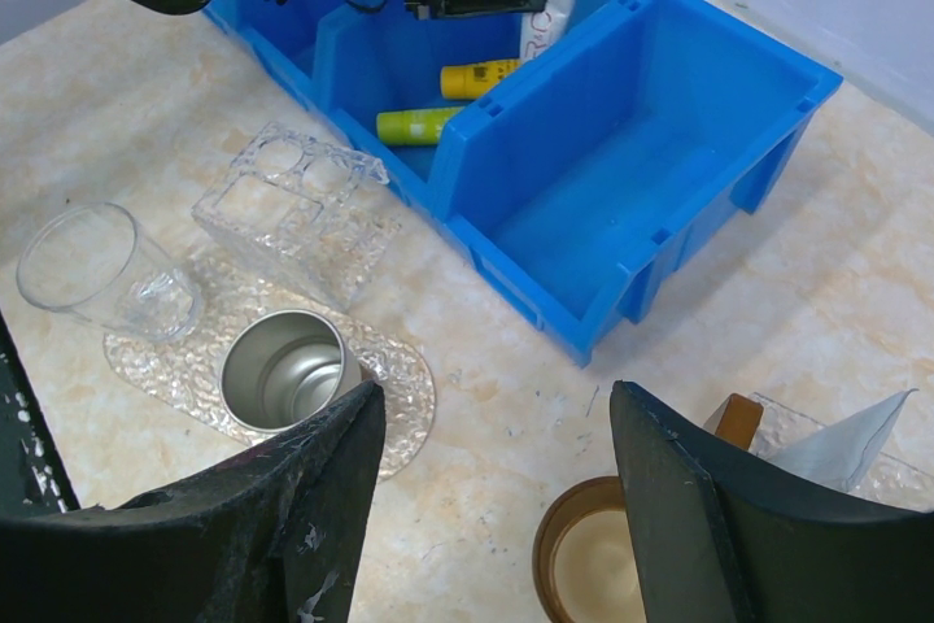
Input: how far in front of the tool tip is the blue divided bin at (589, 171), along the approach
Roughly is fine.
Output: 318 millimetres
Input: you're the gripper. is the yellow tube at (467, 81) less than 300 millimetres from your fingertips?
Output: no
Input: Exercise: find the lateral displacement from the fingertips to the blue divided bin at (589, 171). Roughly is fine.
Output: right: 67 millimetres
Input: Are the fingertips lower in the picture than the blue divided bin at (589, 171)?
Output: yes
